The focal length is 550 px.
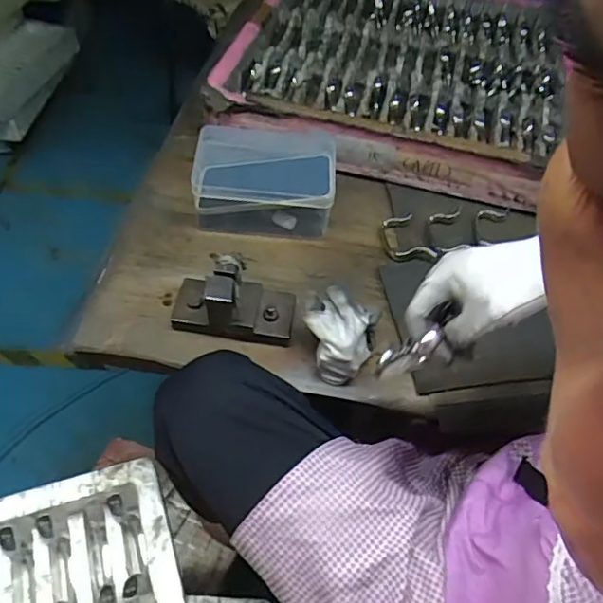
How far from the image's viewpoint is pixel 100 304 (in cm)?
62.5

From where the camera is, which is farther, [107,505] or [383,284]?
[383,284]

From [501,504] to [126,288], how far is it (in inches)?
18.20

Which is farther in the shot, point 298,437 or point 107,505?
point 107,505

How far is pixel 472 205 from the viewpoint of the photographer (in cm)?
77.8

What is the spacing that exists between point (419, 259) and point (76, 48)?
2.01 m

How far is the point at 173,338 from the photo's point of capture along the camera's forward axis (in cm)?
61.0

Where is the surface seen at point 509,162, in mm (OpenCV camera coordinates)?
(281, -188, 741)

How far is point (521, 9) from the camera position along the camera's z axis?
3.625ft

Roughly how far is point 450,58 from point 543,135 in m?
0.25

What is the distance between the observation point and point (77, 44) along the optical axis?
7.115 feet

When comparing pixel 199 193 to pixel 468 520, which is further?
pixel 199 193

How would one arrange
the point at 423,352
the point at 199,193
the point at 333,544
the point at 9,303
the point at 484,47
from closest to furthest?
the point at 423,352
the point at 333,544
the point at 199,193
the point at 484,47
the point at 9,303

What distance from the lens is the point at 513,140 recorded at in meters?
0.84

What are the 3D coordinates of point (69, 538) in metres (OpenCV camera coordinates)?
(-0.237, 0.242, 0.561)

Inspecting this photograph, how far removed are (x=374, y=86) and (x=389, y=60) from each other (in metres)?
0.18

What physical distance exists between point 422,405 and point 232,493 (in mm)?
227

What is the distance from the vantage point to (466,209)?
0.78m

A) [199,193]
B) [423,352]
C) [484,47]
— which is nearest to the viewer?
[423,352]

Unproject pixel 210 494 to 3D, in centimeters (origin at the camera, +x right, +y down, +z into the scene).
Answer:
(-8.1, 17.1, 48.6)

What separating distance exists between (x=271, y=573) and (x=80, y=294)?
5.733 ft

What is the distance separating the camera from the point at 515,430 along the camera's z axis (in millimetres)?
597

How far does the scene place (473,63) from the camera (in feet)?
3.18
